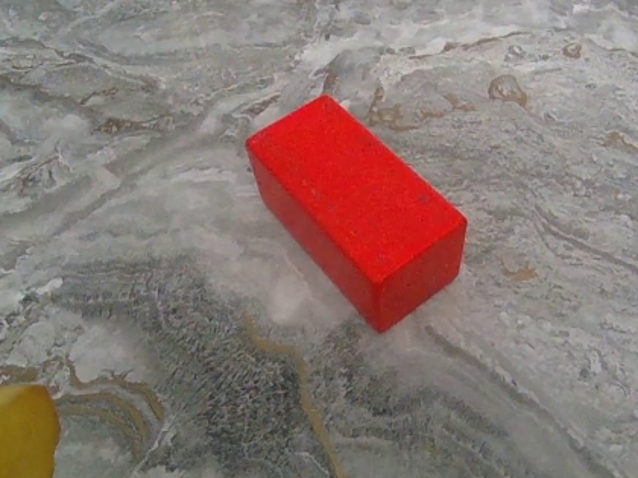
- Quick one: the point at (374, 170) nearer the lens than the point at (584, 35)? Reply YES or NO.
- YES
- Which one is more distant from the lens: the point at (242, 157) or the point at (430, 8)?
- the point at (430, 8)
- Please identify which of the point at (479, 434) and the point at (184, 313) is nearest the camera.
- the point at (479, 434)
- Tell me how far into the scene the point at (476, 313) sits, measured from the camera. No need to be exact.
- approximately 162 millimetres
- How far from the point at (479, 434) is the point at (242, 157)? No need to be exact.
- approximately 114 millimetres
